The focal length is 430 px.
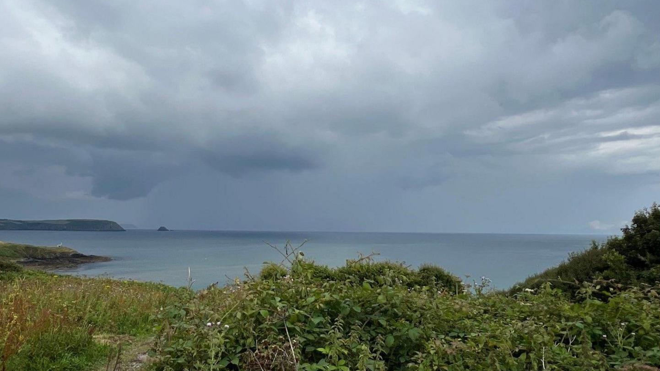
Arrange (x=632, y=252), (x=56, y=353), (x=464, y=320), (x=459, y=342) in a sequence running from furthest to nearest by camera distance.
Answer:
(x=632, y=252), (x=56, y=353), (x=464, y=320), (x=459, y=342)

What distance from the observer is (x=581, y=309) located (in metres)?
4.59

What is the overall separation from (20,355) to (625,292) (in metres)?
7.96

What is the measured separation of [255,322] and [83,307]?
6.83m

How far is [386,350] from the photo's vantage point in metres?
3.74

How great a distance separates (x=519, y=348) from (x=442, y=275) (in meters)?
16.7

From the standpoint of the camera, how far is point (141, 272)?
64893 mm

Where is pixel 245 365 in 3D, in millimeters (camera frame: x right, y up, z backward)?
(-696, -1468, -3520)

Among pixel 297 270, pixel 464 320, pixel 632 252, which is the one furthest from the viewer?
pixel 632 252

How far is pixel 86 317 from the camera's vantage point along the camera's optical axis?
26.3ft

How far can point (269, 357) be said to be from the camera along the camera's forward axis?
11.3 feet

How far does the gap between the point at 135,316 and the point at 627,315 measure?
376 inches

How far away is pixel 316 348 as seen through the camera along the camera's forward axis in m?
3.46

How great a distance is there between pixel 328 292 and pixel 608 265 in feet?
57.9

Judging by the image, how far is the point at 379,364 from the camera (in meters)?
3.25

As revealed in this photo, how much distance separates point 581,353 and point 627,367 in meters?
0.50

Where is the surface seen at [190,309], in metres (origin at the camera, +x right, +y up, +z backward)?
(-1.35, -1.21, -4.15)

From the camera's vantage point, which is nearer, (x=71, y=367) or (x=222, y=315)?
(x=222, y=315)

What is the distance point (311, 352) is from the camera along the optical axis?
12.3ft

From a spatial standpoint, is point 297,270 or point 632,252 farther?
point 632,252

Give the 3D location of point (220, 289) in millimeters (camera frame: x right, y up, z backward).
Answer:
(-1311, -1244, -5108)

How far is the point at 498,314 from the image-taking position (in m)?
5.40

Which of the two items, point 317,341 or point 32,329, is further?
point 32,329
